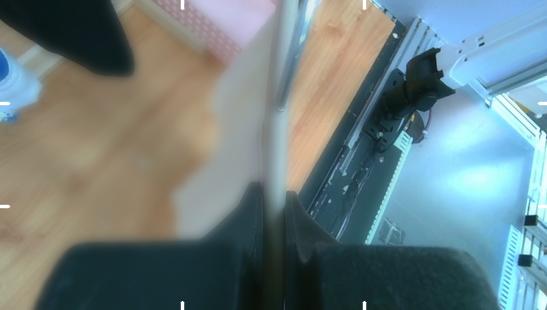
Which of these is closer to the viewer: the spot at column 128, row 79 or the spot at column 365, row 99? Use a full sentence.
In the comparison between the spot at column 128, row 79 and the spot at column 365, row 99, the closer to the camera is the spot at column 128, row 79.
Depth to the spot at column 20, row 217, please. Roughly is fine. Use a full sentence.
The spot at column 20, row 217 appears at a camera distance of 13 inches.
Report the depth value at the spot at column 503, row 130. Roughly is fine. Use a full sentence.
The range from the camera to the spot at column 503, row 130 is 29 inches.
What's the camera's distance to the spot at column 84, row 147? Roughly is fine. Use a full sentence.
The distance between the lens and the spot at column 84, row 147 is 15 inches.
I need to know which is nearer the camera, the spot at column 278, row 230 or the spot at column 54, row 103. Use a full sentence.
Between the spot at column 278, row 230 and the spot at column 54, row 103, the one more in the foreground is the spot at column 278, row 230.
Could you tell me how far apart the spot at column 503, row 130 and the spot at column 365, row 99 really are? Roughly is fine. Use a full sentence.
The straight-line distance between the spot at column 503, row 130 and the spot at column 365, row 99 is 18 inches.
